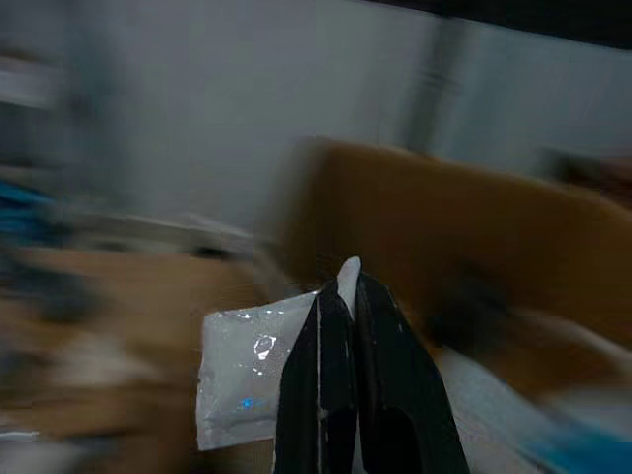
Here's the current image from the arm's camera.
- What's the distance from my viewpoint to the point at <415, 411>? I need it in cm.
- 6.6 cm from the camera.
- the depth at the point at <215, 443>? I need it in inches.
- 4.1 in from the camera.
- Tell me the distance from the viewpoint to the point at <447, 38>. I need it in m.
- Its depth is about 0.824 m.
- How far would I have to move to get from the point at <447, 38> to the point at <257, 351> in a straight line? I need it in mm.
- 884 mm or so.
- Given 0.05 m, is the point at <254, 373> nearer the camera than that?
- no
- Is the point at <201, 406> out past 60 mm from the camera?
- yes
